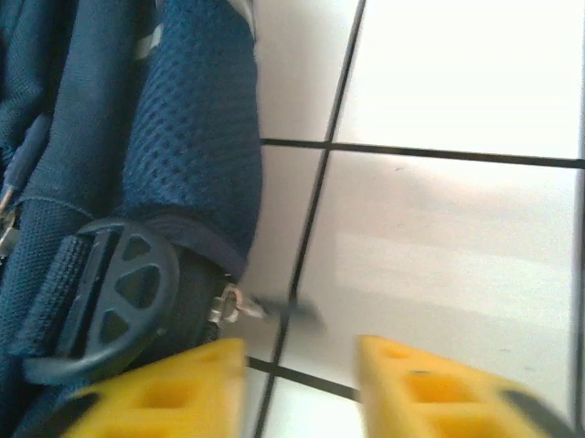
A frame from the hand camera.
**Question:** The round plastic buckle located at column 101, row 292 sideways from the fingers: how far? Use meters. Number only. Positive means right.
**Answer:** -0.040

**Question:** i need the depth for the round plastic buckle located at column 101, row 292
Use meters. Number only.
**Answer:** 0.071

